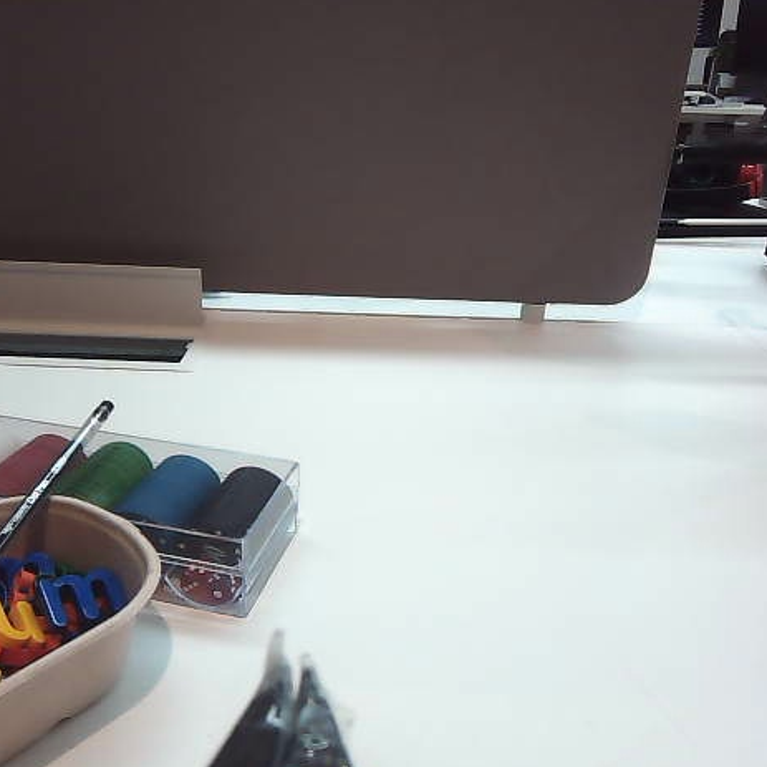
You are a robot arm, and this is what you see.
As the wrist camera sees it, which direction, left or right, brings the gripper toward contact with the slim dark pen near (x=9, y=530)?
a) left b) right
a) left
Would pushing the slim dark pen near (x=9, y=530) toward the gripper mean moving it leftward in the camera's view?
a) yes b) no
b) no
